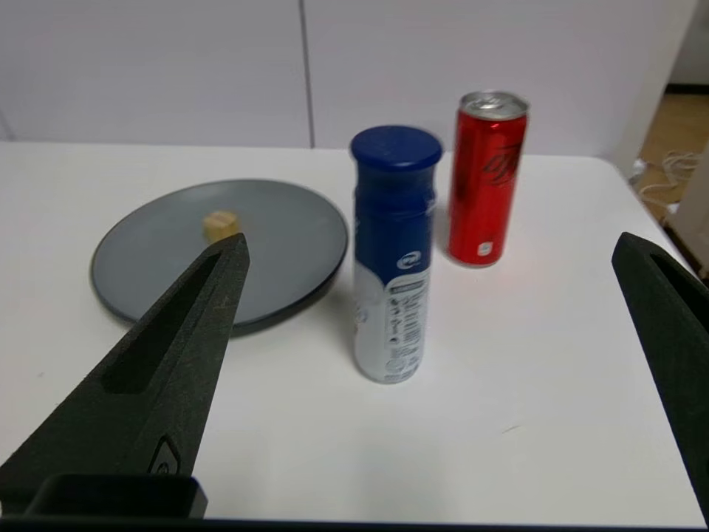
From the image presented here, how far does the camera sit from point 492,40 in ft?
1.815

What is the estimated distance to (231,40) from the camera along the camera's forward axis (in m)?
0.586

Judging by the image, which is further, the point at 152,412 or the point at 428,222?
the point at 428,222

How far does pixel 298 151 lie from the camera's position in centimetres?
65.9

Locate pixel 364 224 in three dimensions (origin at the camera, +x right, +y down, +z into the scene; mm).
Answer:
(6, -23, 269)

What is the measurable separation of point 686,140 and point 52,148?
2.641 meters

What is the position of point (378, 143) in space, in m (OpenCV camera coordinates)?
(0.013, -0.064, 0.251)

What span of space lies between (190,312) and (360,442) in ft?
0.803

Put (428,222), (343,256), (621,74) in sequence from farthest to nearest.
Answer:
(621,74) → (343,256) → (428,222)

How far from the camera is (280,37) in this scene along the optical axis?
57.9 centimetres

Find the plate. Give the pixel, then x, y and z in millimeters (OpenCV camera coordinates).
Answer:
(281, 244), at (-71, -21, 475)

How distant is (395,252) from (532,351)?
171 mm

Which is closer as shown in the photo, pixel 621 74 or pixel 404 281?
pixel 404 281

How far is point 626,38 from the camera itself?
535mm

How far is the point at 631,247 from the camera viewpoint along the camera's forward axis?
11.4cm

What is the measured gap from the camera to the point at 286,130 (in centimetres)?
65.0

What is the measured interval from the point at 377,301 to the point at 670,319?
211 millimetres

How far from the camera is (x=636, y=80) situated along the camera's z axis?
1.842 feet
